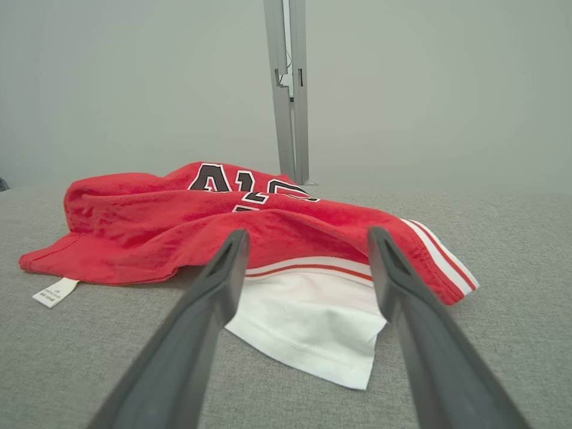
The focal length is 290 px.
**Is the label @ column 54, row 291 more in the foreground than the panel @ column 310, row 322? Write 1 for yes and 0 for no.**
0

